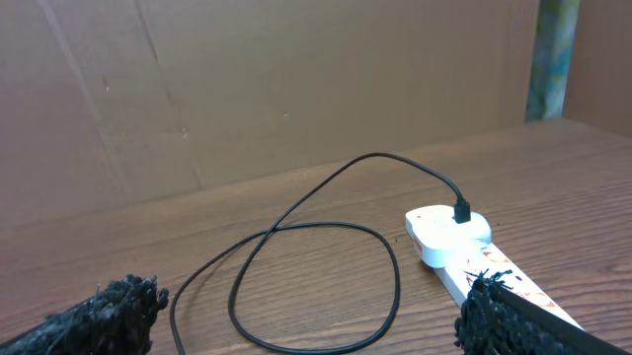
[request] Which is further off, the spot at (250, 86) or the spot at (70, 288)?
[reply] The spot at (250, 86).
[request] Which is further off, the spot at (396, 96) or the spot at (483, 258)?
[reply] The spot at (396, 96).
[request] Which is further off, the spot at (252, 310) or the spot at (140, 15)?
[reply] The spot at (140, 15).
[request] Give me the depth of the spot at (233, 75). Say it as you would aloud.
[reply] Five hundred sixty-three millimetres.
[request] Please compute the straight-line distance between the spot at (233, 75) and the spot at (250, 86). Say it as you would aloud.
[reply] Thirty-four millimetres.
